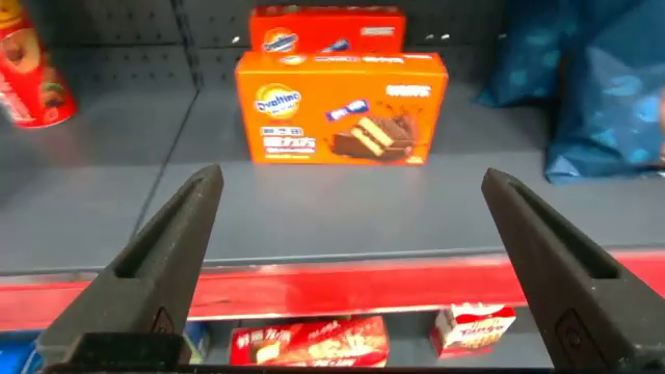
> What distance separates the orange boxes at [340, 107] from point [176, 269]?
0.236 m
> Between point [587, 270] and the blue bag at [609, 88], what's closest to the camera?
Point [587, 270]
> What's the depth of point [38, 72] in this frame?
0.369 m
> Can you estimate how far the blue bag at [609, 88] is from point [587, 270]?
0.307 m
